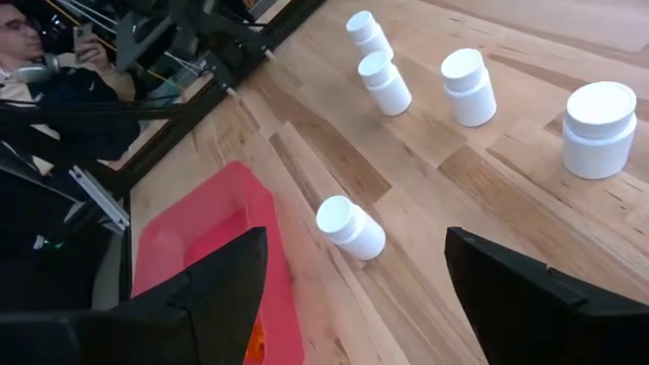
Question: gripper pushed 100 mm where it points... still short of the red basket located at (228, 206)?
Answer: yep

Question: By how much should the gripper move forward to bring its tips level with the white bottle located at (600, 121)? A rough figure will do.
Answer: It's 0.11 m.

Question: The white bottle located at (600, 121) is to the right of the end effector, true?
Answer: yep

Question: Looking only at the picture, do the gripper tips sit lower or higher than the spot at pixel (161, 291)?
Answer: In the picture, the gripper tips appear higher than the spot at pixel (161, 291).

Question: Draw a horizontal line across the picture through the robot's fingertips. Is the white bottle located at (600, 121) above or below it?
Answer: In the picture, the white bottle located at (600, 121) is above the robot's fingertips.

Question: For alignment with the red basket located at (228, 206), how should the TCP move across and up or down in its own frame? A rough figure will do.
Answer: It's 0.15 m left and 0.14 m down.

